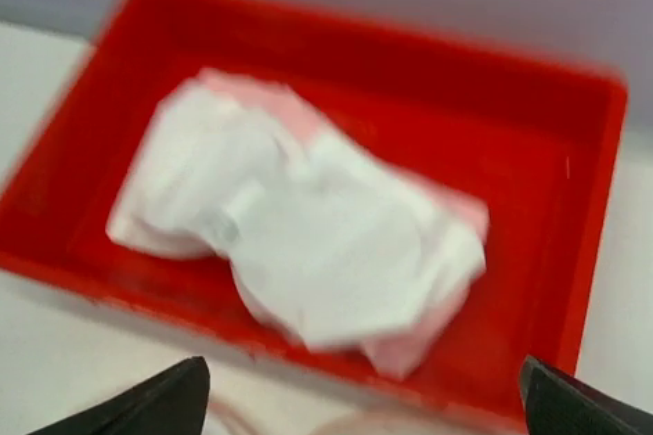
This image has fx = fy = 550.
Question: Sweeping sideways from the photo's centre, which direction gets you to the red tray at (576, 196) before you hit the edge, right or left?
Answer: right

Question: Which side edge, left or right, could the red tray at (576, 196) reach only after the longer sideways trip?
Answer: left

